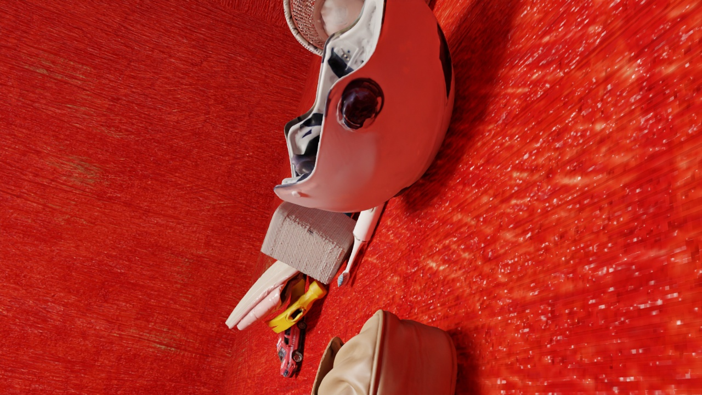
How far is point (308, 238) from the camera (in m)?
0.705
